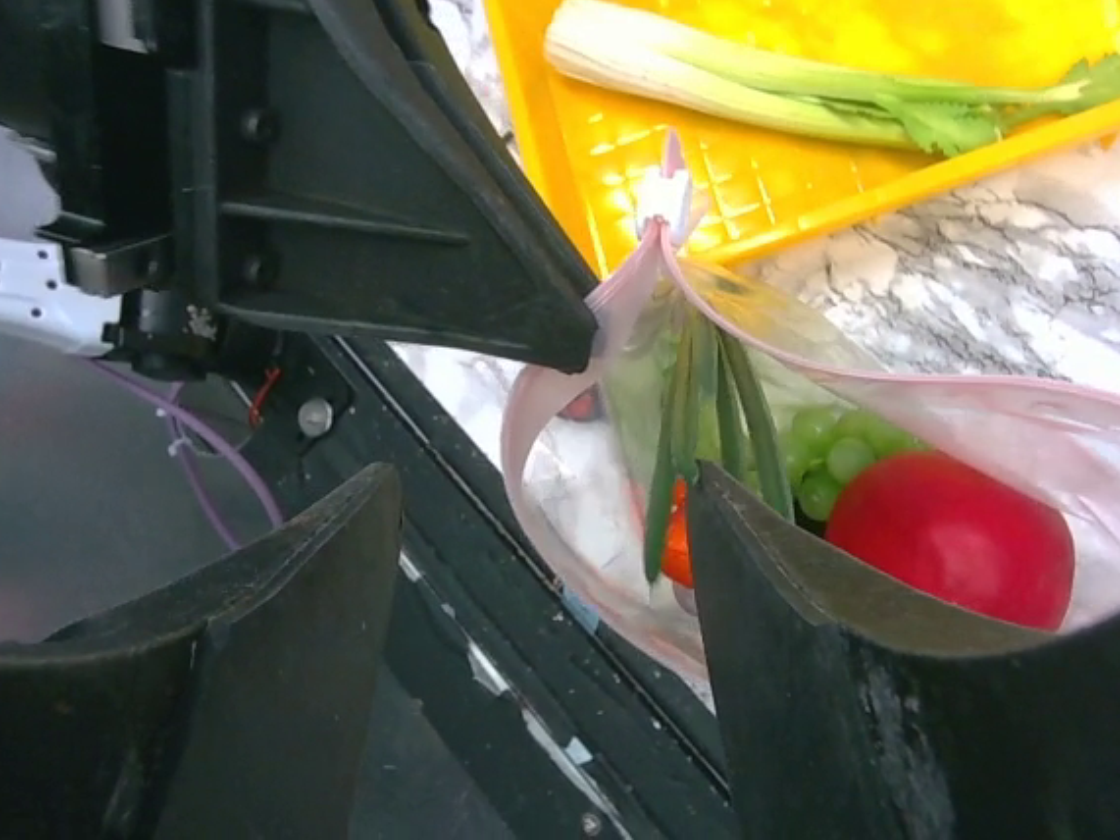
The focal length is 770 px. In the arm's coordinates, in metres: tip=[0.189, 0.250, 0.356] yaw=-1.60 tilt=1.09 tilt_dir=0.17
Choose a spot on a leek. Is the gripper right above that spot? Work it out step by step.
Leek: at (616, 46)
Spot straight below the gripper: (762, 500)
Error right in the image ~ -0.070 m
Error up in the image ~ 0.288 m
Image right, in the arm's axes = (cos(yaw), sin(yaw)) = (cos(-1.60), sin(-1.60)) = (-0.029, -1.000)
Image up, in the arm's axes = (-sin(yaw), cos(yaw)) = (1.000, -0.029)
Move = error right * image right + error up * image up = -0.070 * (-0.029, -1.000) + 0.288 * (1.000, -0.029) = (0.290, 0.062) m
Goal = tip + move = (0.189, 0.250) + (0.290, 0.062) = (0.479, 0.312) m
Length of the move = sqrt(0.290**2 + 0.062**2) = 0.297 m
Lined up (within 0.02 m)? 0.297 >= 0.02, so no
